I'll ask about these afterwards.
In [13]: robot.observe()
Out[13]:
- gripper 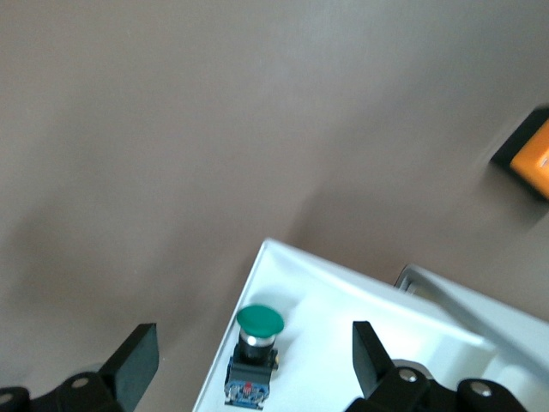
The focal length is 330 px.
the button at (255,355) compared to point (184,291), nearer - The button at (255,355).
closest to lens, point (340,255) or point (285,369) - Point (285,369).
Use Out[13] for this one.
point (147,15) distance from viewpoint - 316 mm.
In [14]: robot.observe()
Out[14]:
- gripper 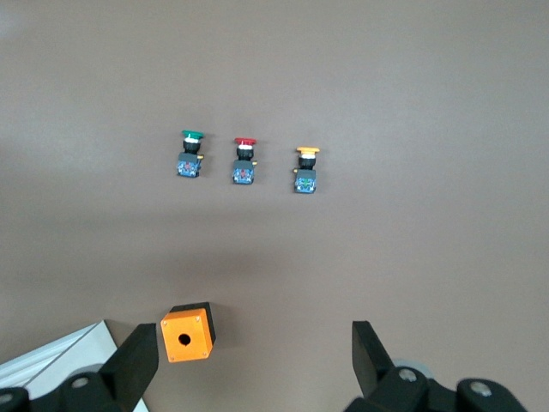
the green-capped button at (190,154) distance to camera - 566 mm.
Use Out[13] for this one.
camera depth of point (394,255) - 363 mm.
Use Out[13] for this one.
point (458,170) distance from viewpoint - 346 mm.
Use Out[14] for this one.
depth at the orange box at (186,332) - 566 mm.
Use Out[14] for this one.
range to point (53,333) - 644 mm.
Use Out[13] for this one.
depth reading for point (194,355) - 383 mm.
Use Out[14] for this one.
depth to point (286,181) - 591 mm.
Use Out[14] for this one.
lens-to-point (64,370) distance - 495 mm.
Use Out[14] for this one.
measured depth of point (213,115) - 582 mm.
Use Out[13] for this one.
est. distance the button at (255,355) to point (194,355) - 163 mm.
